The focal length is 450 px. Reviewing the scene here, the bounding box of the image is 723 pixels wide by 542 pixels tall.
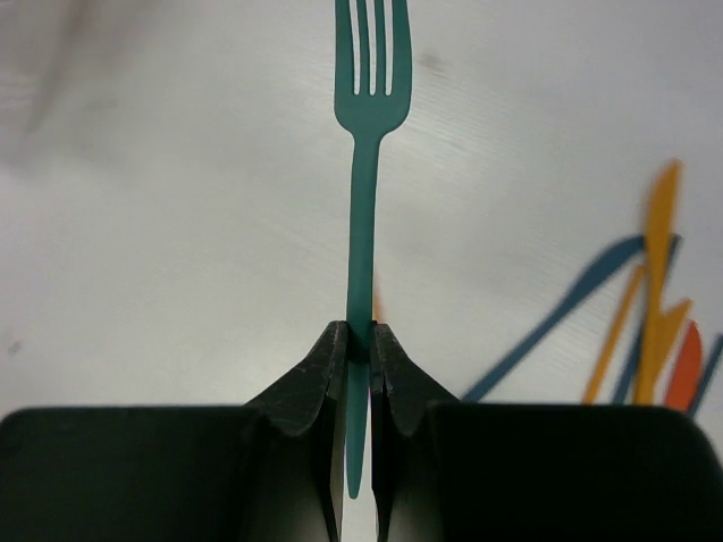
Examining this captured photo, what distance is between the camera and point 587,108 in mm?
248

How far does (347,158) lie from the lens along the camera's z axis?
0.272m

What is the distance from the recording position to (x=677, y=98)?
24.0 centimetres

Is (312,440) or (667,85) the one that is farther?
(667,85)

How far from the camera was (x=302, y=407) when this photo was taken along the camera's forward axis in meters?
0.078

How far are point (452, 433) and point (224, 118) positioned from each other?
11.24 inches

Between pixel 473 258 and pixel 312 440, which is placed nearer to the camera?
pixel 312 440

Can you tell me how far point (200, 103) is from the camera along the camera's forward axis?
0.937ft

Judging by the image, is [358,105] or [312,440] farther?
[358,105]

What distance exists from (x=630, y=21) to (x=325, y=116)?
0.177m

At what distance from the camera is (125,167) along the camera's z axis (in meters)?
0.297

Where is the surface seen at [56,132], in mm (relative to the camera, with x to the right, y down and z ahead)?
(-212, -96, 304)

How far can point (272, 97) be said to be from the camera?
0.277 meters

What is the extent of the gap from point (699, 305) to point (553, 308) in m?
0.076

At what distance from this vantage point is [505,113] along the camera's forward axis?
255 mm

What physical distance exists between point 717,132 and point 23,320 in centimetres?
45.5

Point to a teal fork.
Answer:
(366, 203)

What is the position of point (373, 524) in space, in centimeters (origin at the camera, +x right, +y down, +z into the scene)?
(0.8, 15.9, 27.9)
